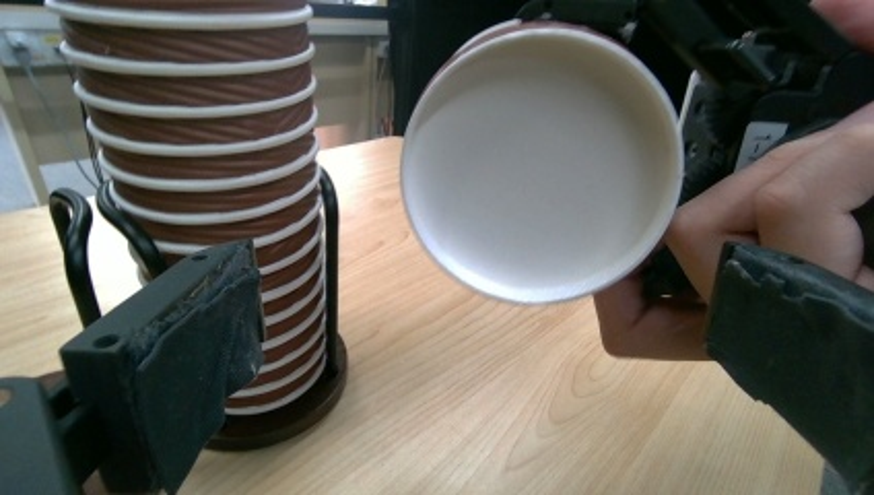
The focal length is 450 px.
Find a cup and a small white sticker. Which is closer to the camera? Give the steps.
Cup: pixel (541, 159), depth ≈ 11.3 cm
Small white sticker: pixel (765, 133), depth ≈ 14.9 cm
Compare the depths: 11.3 < 14.9
Answer: cup
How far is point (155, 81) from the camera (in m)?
0.14
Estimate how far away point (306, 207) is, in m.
0.20
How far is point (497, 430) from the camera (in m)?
0.26
